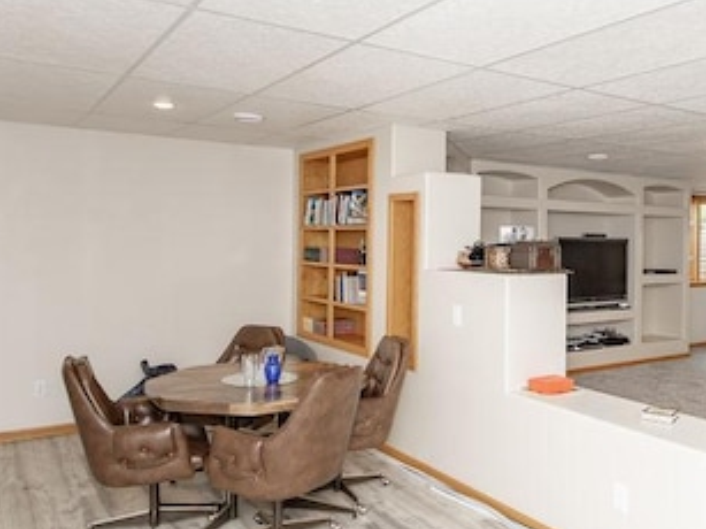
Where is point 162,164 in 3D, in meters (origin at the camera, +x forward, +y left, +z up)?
(5.82, 1.51, 0.83)

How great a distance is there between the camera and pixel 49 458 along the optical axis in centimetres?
508

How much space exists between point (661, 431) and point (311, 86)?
2.43m

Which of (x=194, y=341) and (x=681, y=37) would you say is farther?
(x=194, y=341)

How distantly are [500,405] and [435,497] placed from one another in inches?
29.5

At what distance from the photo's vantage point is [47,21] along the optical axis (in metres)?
2.77

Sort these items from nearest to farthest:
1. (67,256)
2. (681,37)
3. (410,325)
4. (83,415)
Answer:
1. (681,37)
2. (83,415)
3. (410,325)
4. (67,256)

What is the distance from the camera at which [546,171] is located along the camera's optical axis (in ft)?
23.9

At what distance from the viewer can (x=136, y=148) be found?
5741 mm

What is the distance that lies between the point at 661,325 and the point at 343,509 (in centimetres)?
637

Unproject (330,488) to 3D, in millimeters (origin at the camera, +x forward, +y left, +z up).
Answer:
(4292, 111, -1382)

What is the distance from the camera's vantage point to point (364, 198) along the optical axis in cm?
518

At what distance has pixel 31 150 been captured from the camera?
544 centimetres

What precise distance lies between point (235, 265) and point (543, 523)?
11.7 feet

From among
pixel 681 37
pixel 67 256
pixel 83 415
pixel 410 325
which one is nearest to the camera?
pixel 681 37

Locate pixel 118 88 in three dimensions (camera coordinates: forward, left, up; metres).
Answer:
(3.91, 1.25, 0.97)

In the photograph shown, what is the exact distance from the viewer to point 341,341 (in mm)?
5475

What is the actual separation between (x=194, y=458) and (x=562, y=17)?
2.96 meters

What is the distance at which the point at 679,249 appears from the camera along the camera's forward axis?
8467 millimetres

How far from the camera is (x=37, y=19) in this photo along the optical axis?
108 inches

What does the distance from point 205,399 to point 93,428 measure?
0.53 meters

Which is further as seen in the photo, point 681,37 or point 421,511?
point 421,511

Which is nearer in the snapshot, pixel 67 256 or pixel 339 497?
pixel 339 497
